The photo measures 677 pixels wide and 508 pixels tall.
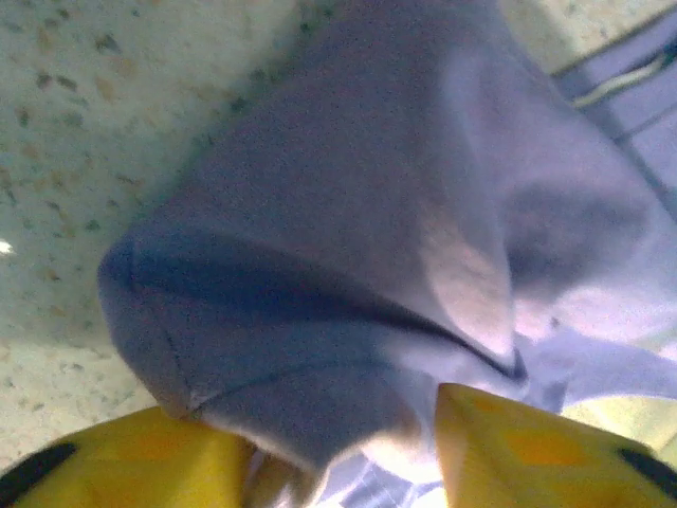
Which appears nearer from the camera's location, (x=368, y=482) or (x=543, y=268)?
(x=543, y=268)

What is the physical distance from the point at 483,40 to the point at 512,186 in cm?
4.5

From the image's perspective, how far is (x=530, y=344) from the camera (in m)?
0.179

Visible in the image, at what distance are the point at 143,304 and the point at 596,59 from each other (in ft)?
0.456

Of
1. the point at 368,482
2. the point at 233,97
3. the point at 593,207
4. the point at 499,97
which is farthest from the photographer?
the point at 368,482

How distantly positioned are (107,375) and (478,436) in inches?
3.39

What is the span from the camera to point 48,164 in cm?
7.2

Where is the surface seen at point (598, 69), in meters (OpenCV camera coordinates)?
(0.078, -0.055, 0.122)

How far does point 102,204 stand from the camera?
0.080m

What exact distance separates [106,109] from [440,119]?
0.236 ft

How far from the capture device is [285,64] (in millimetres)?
82

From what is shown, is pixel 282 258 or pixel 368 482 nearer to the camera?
pixel 282 258

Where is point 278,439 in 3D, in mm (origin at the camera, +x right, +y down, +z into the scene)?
(-12, 38, 84)

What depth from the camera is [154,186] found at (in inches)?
3.25

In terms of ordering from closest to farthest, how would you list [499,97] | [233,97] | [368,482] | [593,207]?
[233,97] < [499,97] < [593,207] < [368,482]

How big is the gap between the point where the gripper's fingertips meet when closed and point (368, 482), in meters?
0.106

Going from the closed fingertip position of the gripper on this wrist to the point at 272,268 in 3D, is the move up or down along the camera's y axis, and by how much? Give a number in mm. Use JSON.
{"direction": "up", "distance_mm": 31}

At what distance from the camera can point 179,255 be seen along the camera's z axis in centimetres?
8.8

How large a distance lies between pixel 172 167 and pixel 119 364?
0.170 feet

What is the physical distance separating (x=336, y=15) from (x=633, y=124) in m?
0.116

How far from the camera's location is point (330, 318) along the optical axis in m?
0.108

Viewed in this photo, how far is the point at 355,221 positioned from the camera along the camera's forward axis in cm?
10.4

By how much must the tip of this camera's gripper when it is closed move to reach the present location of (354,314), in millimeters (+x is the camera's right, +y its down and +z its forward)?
(3, -17, 20)

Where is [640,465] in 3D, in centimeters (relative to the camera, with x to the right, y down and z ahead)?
(4.3, 3.0, 5.8)

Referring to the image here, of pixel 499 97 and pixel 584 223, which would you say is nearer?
pixel 499 97

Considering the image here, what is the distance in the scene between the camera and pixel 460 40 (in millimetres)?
94

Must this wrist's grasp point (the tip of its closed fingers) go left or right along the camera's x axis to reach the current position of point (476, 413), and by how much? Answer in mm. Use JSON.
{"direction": "right", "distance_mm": 24}
